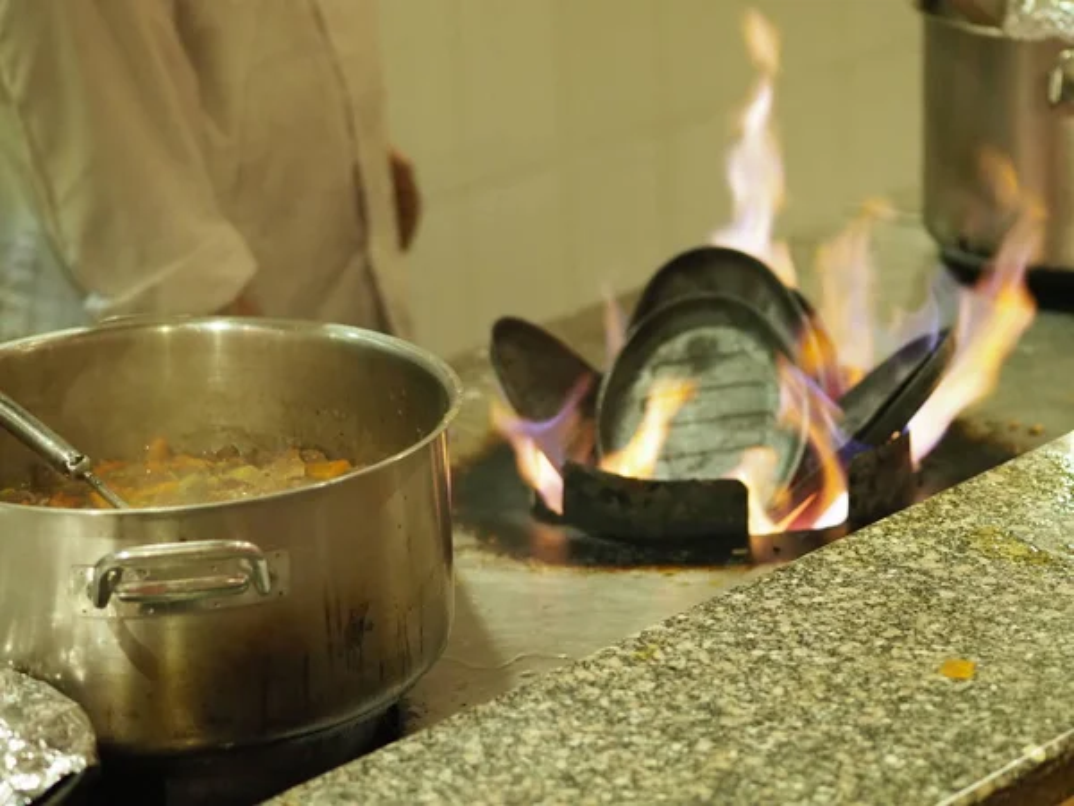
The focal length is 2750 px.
The breadth of the cast iron pan located at (720,391) is about 16 cm.
In this image, the depth of the pot handle located at (174,588) is roughly 171 cm.
The cast iron pan located at (720,391) appears at a camera distance of 233 cm.
In the real world, the longest dimension of the pot handle located at (174,588) is about 11 cm.
The distance of the cast iron pan located at (720,391) from the pot handle located at (174,588) is about 74 cm.
